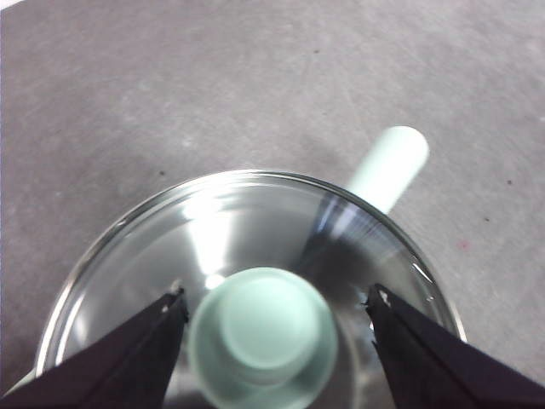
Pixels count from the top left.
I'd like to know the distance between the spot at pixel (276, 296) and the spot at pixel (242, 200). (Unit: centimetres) Straight line: 7.5cm.
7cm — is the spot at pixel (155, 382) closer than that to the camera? nope
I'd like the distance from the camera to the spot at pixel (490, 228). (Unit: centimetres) Roughly 34.6cm.
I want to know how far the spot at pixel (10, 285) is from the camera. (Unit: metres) It's about 0.293m away.
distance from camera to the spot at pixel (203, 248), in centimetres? The depth is 18.1cm.
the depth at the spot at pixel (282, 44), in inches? That's 17.2in.
